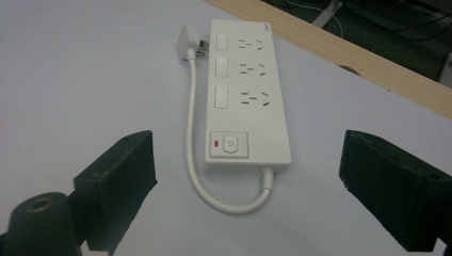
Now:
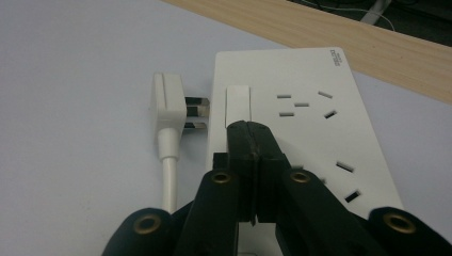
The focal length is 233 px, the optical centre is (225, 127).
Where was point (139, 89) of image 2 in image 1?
[168, 35]
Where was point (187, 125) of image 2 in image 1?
[198, 51]
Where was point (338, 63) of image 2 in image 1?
[266, 29]
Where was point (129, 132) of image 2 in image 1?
[166, 54]
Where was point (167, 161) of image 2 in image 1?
[191, 60]
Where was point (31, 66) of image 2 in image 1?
[99, 17]
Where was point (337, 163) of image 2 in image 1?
[259, 64]
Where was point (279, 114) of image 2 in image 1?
[239, 47]
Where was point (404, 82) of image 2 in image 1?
[303, 47]
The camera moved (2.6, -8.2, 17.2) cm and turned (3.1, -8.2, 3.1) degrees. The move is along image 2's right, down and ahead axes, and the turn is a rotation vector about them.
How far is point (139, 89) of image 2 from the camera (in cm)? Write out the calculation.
Same point in image 1: (168, 35)
Lens distortion: small
Without the rotation = (168, 35) rotated by (-3.1, 8.2, -3.1) degrees = (199, 54)
Disparity in x = 199 − 139 = 60 px
Pixels from centre = 199 − 225 = -26 px
Depth = (focal length × move right − pixels from centre × move ahead) ÷ disparity = (233 × 2.6 − (-26) × 17.2) ÷ 60 = (605.8 − (-447.2)) ÷ 60 = 1053 ÷ 60 = 17.6 cm
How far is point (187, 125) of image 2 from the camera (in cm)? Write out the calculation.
Same point in image 1: (198, 51)
Lens distortion: small
Without the rotation = (198, 51) rotated by (-3.1, 8.2, -3.1) degrees = (228, 66)
Disparity in y = 66 − 125 = -59 px
Pixels from centre = 66 − 127 = -61 px
Depth = (focal length × move down − pixels from centre × move ahead) ÷ disparity = (233 × (-8.2) − (-61) × 17.2) ÷ (-59) = (-1910.6 − (-1049.2)) ÷ (-59) = -861.4 ÷ (-59) = 14.6 cm
